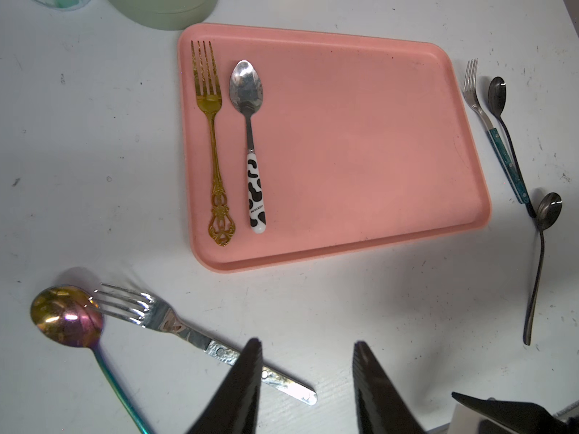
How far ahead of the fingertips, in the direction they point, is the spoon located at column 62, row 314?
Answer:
Approx. 7.4 cm.
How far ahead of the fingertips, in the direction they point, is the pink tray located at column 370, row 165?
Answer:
Approx. 24.1 cm.
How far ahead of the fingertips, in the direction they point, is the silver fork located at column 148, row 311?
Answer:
Approx. 9.8 cm.
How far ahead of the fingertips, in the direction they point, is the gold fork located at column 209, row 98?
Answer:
Approx. 23.5 cm.
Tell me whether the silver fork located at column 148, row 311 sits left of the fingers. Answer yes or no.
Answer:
yes
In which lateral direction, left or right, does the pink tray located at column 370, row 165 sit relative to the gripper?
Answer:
Right!
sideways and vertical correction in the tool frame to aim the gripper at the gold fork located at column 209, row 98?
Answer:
Left by 11.2 cm, up by 7.1 cm.
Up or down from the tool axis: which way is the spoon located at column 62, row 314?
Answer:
Down.
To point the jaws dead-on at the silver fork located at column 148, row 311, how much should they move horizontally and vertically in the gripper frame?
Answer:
Left by 14.7 cm, down by 8.8 cm.
